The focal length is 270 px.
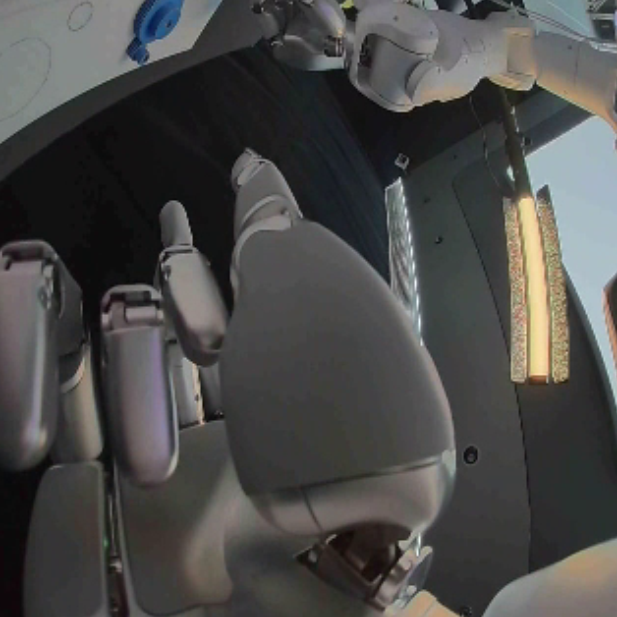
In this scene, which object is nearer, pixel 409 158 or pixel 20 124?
pixel 20 124

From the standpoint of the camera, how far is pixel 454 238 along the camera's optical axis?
2.343m

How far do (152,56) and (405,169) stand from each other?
3403mm

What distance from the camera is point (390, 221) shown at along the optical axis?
295.3 cm

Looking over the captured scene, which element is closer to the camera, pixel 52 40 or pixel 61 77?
pixel 52 40

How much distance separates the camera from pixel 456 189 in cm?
256.5

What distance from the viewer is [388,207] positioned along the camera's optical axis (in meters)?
3.068

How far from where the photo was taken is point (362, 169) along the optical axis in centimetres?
244.1

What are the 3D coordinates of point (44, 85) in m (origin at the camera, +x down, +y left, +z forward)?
(-0.145, 0.212, 0.108)

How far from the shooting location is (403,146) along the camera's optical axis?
288.6 centimetres

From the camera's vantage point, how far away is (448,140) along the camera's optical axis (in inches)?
111.20

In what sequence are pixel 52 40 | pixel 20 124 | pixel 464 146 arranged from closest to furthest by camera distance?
1. pixel 52 40
2. pixel 20 124
3. pixel 464 146

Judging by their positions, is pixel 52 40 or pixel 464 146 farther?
pixel 464 146

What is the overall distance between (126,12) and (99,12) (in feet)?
0.120

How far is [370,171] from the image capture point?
2805mm

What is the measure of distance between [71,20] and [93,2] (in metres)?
0.021

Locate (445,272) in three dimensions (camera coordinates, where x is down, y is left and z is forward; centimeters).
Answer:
(-22.6, -124.5, 226.9)

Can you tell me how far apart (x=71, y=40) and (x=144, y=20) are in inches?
3.04

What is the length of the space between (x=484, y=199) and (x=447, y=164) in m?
0.717

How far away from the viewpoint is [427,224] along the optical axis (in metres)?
2.608

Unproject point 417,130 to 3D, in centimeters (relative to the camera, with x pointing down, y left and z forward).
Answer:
(-160.4, -136.7, 274.9)

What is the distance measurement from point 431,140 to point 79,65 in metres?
3.503

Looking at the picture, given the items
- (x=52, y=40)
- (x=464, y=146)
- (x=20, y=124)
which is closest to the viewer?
(x=52, y=40)
